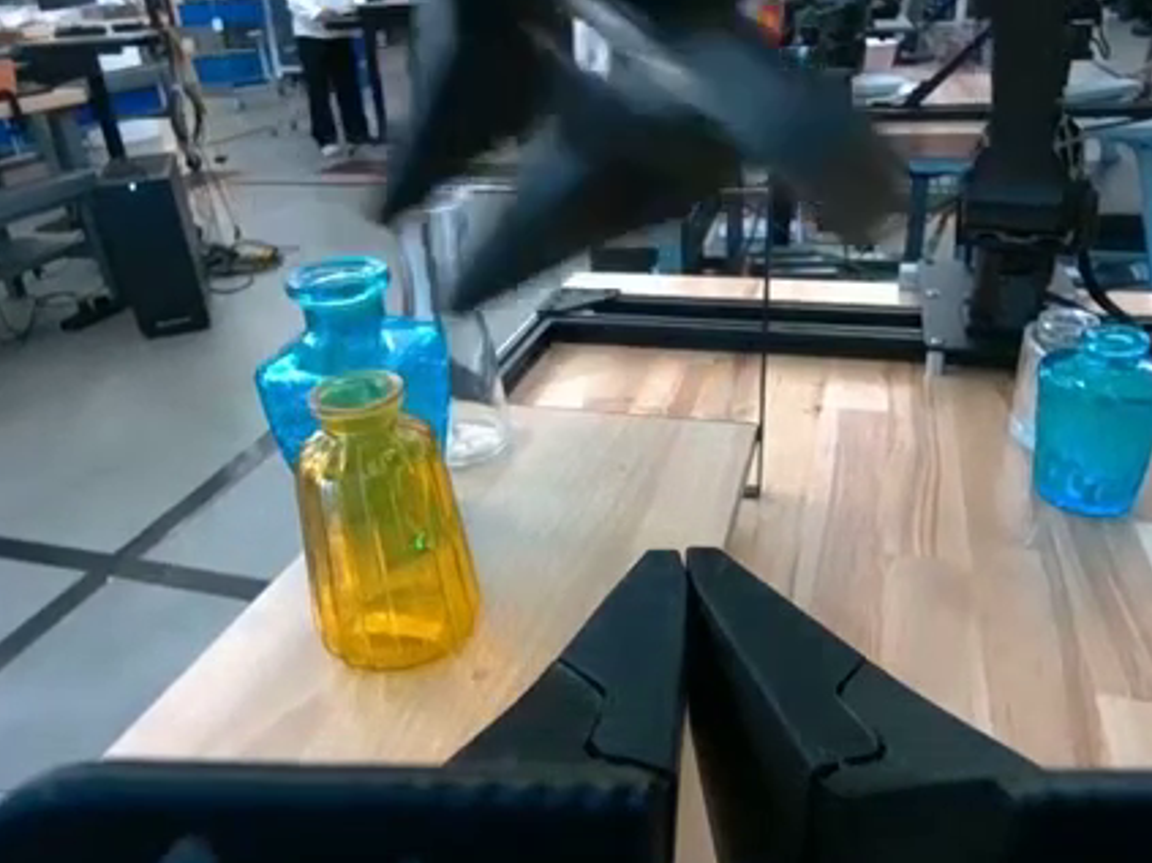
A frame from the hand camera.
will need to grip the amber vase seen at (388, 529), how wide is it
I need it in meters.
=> About 0.058m.
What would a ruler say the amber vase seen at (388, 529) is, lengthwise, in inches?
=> 4.6in, roughly.
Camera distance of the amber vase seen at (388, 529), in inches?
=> 13.0in, roughly.
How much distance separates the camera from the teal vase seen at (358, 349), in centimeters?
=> I'd estimate 38.7cm.
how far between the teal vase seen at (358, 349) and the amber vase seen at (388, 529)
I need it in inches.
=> About 3.8in apart.
